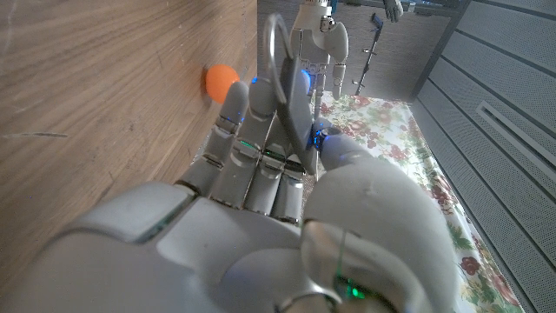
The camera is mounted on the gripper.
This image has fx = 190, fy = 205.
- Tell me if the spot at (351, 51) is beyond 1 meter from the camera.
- Yes
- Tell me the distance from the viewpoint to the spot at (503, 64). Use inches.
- Close to 49.4 inches.
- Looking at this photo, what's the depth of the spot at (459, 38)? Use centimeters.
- It's 160.6 centimeters away.
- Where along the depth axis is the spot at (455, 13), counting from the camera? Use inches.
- Somewhere near 62.7 inches.
